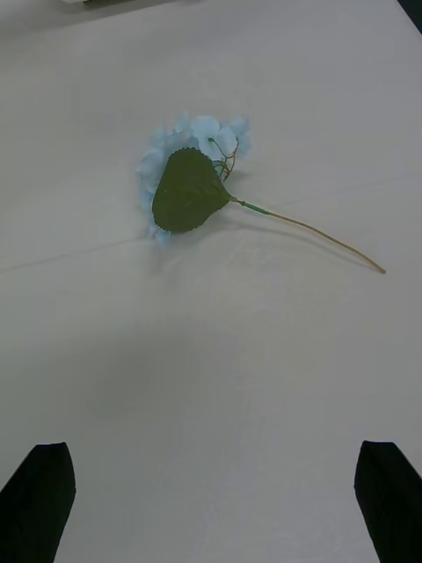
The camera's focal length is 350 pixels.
> How much is the width of the big green leaf at pixel (186, 191), in cm? Spell it out.
eight centimetres
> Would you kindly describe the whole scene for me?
A stem of light blue blossoms with a dark green leaf rests on a pale, mostly empty surface crossed by a faint line. Two black gripper fingers come in from the bottom left and bottom right. Small parts of other things are just visible at the top edge and in the top right corner.
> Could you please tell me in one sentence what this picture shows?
A pale blue artificial-looking flower with a green leaf and a thin stem lies on a plain light surface, with two dark gripper fingers at the lower corners.
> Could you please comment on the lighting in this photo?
The lighting is dim and soft, with faint shadows on the surface.
